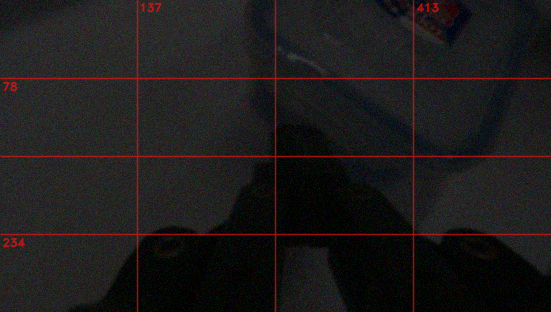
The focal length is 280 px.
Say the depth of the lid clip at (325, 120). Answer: 9.3 centimetres
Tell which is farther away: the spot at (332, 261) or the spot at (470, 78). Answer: the spot at (470, 78)
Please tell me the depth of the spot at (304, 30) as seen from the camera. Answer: 10.0 centimetres
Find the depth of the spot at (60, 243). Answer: 9.7 centimetres
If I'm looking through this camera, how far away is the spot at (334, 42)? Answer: 10.1 centimetres
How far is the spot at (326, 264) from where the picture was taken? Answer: 11.1 centimetres
